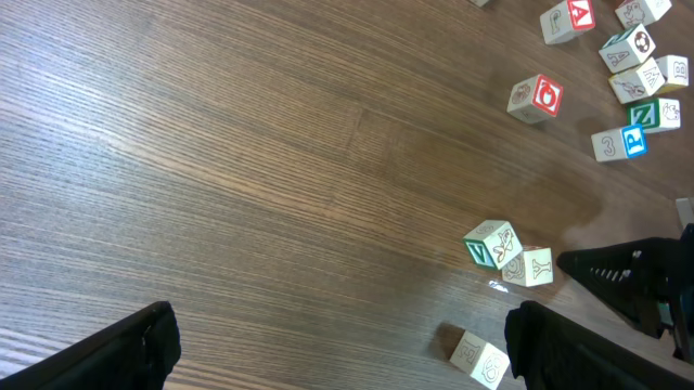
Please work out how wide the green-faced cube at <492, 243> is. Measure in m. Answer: 0.039 meters
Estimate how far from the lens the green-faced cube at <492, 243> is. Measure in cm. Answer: 28.4 centimeters
